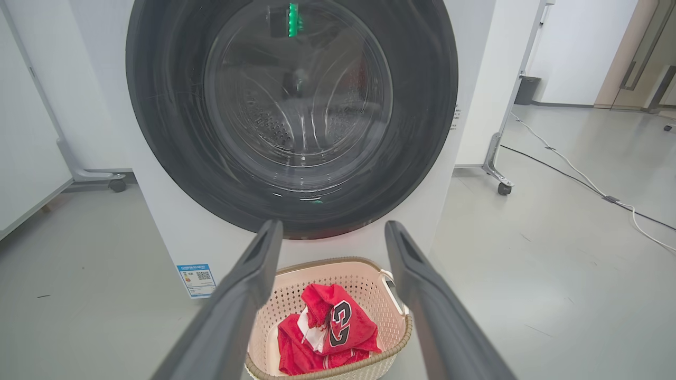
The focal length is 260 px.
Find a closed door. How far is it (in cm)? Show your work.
Pixel: (422, 106)
Opposite edges: (137, 120), (451, 120)
Size in pixels = 451 - 137 = 314 px
Actual size ≈ 45.3 cm
Depth = focal length × actual size / size in pixels = 260 × 45.3 / 314 = 37.5 cm
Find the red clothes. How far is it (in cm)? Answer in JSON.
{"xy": [317, 343], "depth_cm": 45.9}
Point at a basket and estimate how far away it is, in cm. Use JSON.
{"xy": [328, 265], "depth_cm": 55.2}
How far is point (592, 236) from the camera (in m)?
0.894
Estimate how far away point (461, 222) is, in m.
0.944
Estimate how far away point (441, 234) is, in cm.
87.7
